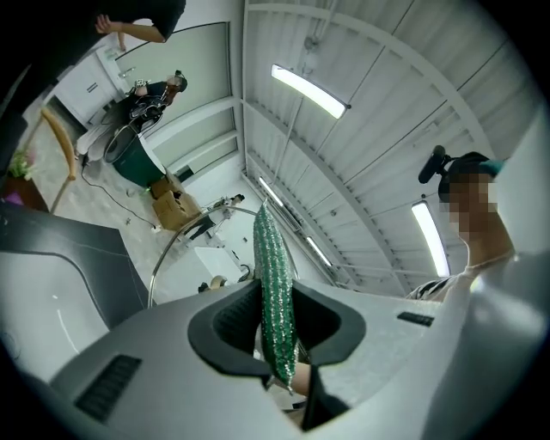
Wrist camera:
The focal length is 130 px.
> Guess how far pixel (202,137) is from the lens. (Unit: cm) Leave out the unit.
271
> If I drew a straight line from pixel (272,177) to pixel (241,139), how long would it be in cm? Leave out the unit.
152
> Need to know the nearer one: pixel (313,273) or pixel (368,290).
pixel (368,290)
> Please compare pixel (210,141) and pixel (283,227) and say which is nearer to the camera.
pixel (210,141)
